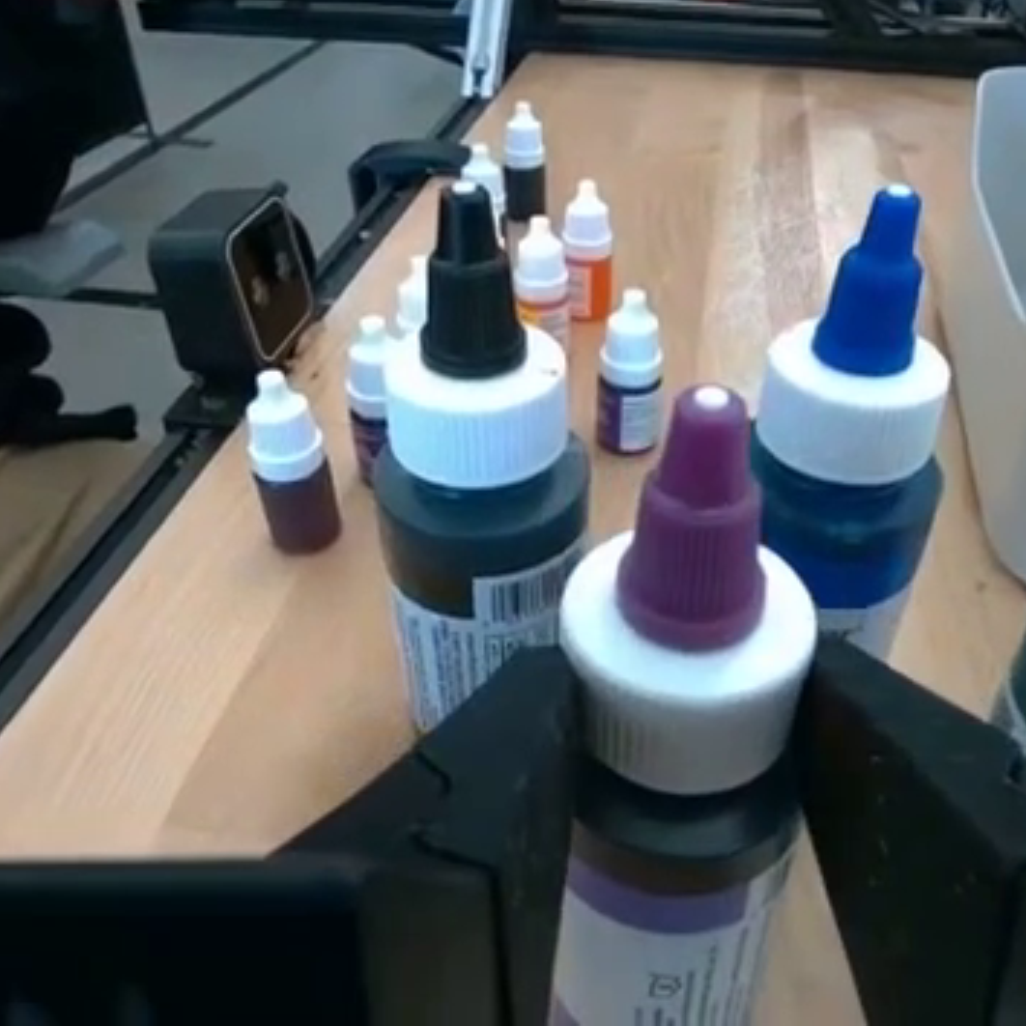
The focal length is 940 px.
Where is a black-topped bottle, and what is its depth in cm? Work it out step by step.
Position in the image: (482, 465)
Endpoints: (377, 465), (572, 437)
Apparent size = √((572 − 377)² + (465 − 437)²) = 197 px
Real size ≈ 3.1 cm
Distance from the camera = focal length × real size / apparent size = 940 × 3.1 / 197 = 14.8 cm
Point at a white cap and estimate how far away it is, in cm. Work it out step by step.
Position in the image: (282, 430)
Endpoints: (285, 378), (285, 482)
Apparent size = 482 − 378 = 104 px
Real size ≈ 2.6 cm
Distance from the camera = focal length × real size / apparent size = 940 × 2.6 / 104 = 23.5 cm
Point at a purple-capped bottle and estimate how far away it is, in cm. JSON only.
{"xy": [688, 607], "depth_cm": 9.2}
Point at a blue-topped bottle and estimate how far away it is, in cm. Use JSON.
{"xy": [856, 378], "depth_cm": 13.6}
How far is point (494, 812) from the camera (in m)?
0.064
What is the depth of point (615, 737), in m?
0.096
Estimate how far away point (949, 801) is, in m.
0.067
